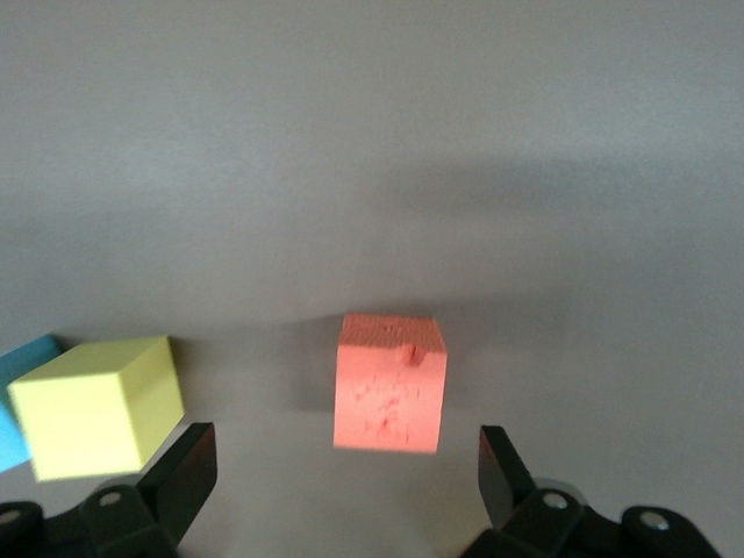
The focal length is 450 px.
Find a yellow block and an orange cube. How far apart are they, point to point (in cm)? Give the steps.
Yellow block: at (97, 409), depth ~ 24.9 cm
Orange cube: at (391, 366), depth ~ 24.9 cm
Offset across the image ~ 16.5 cm
Depth offset = 24.9 - 24.9 = 0.0 cm
Total distance = sqrt(offset across the image**2 + depth offset**2) = sqrt(16.5**2 + 0.0**2) = 16.5 cm
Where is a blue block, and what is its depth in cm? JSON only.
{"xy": [24, 359], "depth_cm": 27.7}
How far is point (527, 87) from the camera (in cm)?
27.2
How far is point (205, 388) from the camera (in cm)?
31.4
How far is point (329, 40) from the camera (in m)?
0.264
